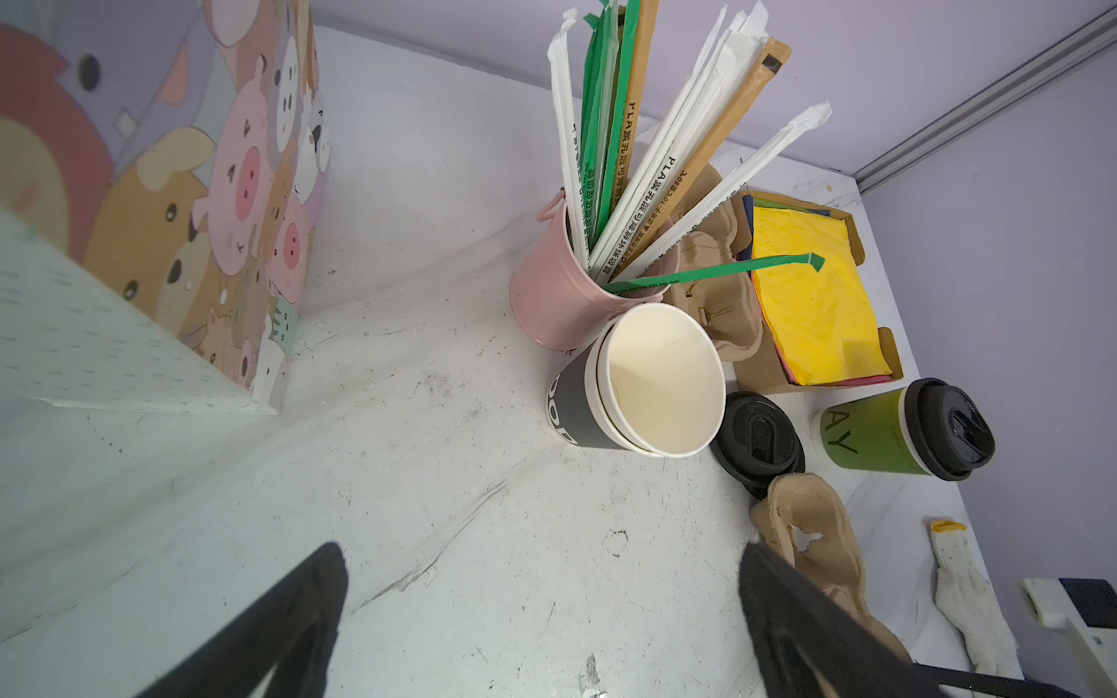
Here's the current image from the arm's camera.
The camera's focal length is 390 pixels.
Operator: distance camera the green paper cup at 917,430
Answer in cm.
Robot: I'd say 35.5 cm.
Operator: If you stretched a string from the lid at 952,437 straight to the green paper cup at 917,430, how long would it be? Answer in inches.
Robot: Just about 1.0 in.
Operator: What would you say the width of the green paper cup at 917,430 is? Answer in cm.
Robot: About 8.0 cm, judging by the image.
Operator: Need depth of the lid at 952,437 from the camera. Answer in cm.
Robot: I'd say 34.8 cm.
